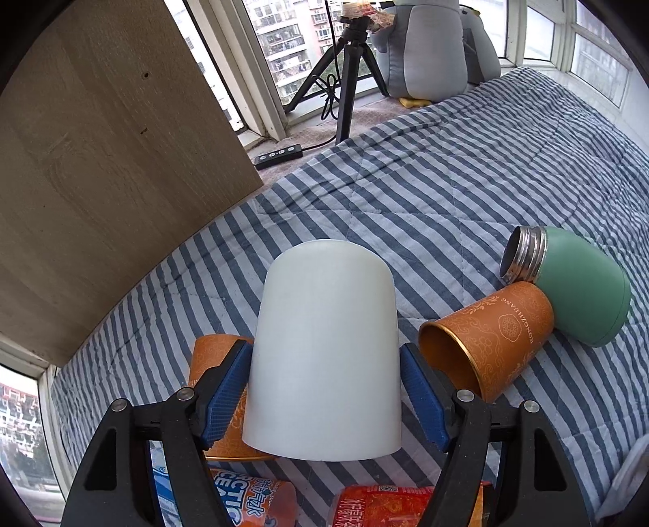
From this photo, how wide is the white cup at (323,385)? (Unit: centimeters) 6.4 cm.
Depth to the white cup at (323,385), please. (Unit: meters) 0.086 m.
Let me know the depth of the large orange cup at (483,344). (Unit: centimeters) 10.7 cm.
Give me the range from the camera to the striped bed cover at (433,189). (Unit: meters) 0.233 m.
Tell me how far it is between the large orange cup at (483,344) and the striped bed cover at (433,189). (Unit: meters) 0.182 m.
